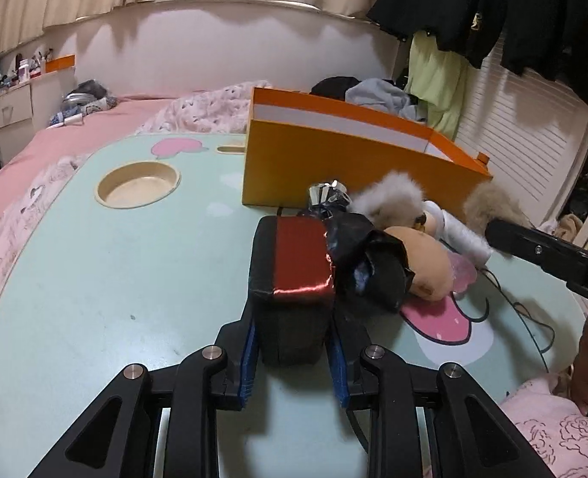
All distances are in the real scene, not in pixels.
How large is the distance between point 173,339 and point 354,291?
0.090 m

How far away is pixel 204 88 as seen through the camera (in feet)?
3.905

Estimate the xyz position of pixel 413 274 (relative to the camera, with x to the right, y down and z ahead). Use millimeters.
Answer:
(63, 19, 127)

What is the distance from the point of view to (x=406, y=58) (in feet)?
3.720

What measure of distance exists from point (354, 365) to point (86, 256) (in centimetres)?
16.4

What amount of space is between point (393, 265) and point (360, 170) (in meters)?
0.095

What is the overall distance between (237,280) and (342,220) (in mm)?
67

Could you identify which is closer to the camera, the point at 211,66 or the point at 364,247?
the point at 364,247

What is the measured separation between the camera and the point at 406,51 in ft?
3.632

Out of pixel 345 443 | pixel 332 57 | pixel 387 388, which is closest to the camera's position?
pixel 387 388

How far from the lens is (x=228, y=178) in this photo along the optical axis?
227 millimetres

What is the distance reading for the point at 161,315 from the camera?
117 millimetres

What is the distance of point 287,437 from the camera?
86mm

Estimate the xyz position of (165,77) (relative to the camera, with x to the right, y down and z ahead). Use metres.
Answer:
(-0.691, -0.864, 1.091)

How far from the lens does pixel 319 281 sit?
0.073m

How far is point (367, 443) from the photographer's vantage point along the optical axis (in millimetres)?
87

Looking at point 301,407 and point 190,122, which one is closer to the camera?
point 301,407

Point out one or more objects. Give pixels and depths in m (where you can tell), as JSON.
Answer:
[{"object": "shiny red panel", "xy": [298, 266], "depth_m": 0.077}, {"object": "crumpled black bag", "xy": [377, 266], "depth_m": 0.114}, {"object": "mint-green table", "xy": [78, 291], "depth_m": 0.110}, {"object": "tan plush", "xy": [424, 257], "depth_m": 0.145}, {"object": "white roll", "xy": [463, 236], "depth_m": 0.200}, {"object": "thin cable", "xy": [518, 304]}]
